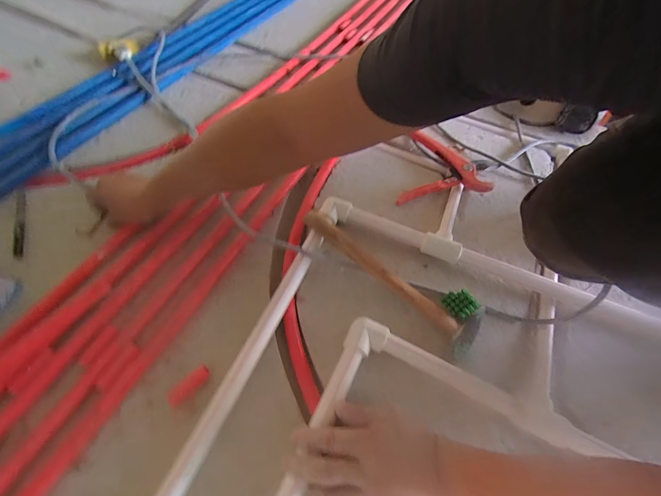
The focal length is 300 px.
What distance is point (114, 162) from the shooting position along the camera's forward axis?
0.602 meters

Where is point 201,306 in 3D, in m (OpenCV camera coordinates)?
(-0.191, 0.087, 0.446)

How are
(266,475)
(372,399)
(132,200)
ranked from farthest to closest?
(132,200) → (372,399) → (266,475)

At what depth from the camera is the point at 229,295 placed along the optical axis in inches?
17.95

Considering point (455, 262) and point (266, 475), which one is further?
point (455, 262)

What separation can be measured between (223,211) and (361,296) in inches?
10.55

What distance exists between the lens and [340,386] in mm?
376

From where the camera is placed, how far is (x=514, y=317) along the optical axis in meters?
0.454

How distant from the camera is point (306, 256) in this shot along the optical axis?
470 mm

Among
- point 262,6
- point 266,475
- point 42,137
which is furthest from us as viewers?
point 262,6

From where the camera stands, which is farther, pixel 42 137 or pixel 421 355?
pixel 42 137

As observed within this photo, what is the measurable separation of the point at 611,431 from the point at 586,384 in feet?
0.187

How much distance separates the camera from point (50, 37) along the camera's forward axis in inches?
34.37

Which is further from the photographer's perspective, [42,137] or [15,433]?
[42,137]

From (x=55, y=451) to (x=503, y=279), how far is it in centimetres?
63.5

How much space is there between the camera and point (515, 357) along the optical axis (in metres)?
0.429

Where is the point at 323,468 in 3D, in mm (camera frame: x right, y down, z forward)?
(-7, 223, 303)

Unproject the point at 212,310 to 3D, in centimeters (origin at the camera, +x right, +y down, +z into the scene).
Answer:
(-17.5, 9.2, 44.6)

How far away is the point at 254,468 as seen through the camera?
13.69 inches

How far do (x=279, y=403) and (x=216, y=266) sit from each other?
0.221 metres

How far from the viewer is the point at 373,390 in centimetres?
40.0

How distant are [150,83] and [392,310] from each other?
74.6cm

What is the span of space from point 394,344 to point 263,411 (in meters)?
0.187
